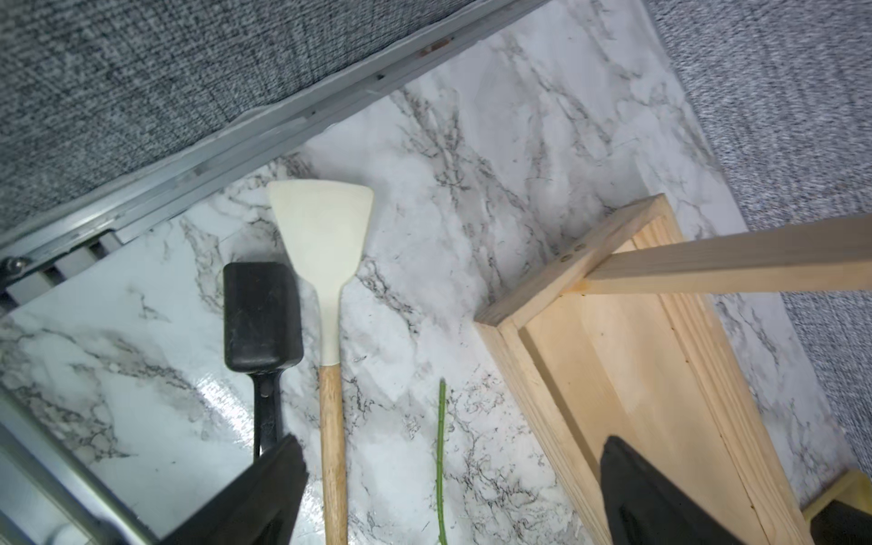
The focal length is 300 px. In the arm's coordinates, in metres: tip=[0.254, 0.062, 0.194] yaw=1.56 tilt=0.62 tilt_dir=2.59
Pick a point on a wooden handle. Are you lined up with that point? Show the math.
Wooden handle: pixel (328, 373)
Spot straight below the gripper: (373, 349)
Error right in the image ≈ -0.037 m
Error up in the image ≈ -0.013 m
Image right, in the arm's axes = (cos(yaw), sin(yaw)) = (cos(1.56), sin(1.56)) = (0.011, 1.000)
Image up, in the arm's axes = (-sin(yaw), cos(yaw)) = (-1.000, 0.011)
Move = error right × image right + error up × image up = -0.037 × (0.011, 1.000) + (-0.013) × (-1.000, 0.011) = (0.013, -0.037) m
Target = tip + move = (0.254, 0.062) + (0.013, -0.037) = (0.267, 0.025) m
Length of the move = √(0.013² + (-0.037)²) = 0.039 m
Lined up (within 0.02 m)? 0.039 ≥ 0.02, so no
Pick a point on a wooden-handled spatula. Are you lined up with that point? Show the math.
Wooden-handled spatula: pixel (322, 210)
Spot straight below the gripper: (373, 349)
Error right in the image ≈ -0.042 m
Error up in the image ≈ 0.102 m
Image right, in the arm's axes = (cos(yaw), sin(yaw)) = (cos(1.56), sin(1.56)) = (0.011, 1.000)
Image up, in the arm's axes = (-sin(yaw), cos(yaw)) = (-1.000, 0.011)
Move = error right × image right + error up × image up = -0.042 × (0.011, 1.000) + 0.102 × (-1.000, 0.011) = (-0.102, -0.041) m
Target = tip + move = (0.254, 0.062) + (-0.102, -0.041) = (0.152, 0.021) m
Length of the move = √((-0.102)² + (-0.041)²) = 0.110 m
Lined up (within 0.02 m)? 0.110 ≥ 0.02, so no
